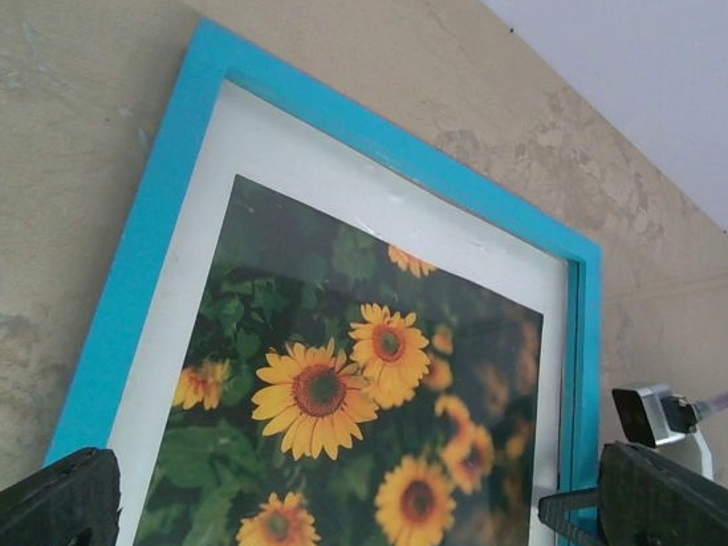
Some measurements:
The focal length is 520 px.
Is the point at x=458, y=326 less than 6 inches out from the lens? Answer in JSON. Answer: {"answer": false}
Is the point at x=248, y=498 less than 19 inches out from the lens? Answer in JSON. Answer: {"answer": true}
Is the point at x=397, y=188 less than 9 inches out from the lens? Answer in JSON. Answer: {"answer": false}
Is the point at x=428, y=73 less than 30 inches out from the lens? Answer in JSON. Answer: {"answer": true}
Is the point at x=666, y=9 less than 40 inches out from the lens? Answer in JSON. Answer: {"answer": true}
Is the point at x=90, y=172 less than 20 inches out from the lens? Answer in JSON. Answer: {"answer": true}
